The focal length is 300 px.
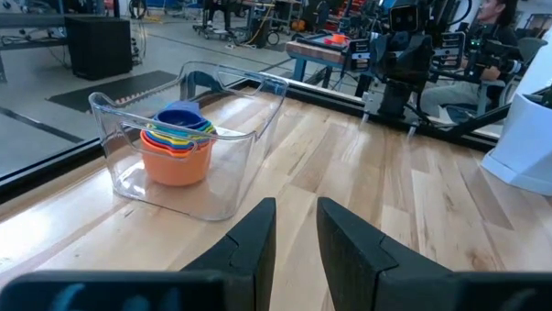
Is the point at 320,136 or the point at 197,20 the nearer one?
the point at 320,136

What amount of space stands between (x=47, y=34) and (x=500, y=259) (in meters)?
3.72

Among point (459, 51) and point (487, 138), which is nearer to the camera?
point (459, 51)

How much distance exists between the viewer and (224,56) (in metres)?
3.75

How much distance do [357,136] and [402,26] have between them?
0.21 m

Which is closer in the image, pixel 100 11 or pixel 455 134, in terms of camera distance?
pixel 455 134

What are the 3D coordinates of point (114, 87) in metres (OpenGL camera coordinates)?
(-1.482, 0.623, -2.706)

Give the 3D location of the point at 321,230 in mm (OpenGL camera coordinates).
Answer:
(15, -25, -97)

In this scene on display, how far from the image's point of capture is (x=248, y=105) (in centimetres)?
65.8

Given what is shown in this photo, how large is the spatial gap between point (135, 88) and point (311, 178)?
277.6cm

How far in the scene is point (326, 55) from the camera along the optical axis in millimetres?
1399

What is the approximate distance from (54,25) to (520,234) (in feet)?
11.53

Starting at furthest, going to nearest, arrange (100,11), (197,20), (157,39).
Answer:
(197,20), (157,39), (100,11)

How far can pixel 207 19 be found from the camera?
4524mm

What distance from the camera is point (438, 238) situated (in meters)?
0.36

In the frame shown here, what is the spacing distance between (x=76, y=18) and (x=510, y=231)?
328.6cm

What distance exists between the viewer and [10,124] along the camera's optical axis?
1881 mm

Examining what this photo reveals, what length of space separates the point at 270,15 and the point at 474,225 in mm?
4388

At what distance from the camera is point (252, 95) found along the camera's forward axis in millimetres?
716

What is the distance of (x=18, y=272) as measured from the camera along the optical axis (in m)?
0.23

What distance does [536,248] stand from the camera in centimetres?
37.1

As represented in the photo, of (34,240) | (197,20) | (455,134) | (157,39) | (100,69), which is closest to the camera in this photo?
(34,240)

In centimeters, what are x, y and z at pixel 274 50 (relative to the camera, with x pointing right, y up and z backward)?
(-2.7, 148.9, -425.6)
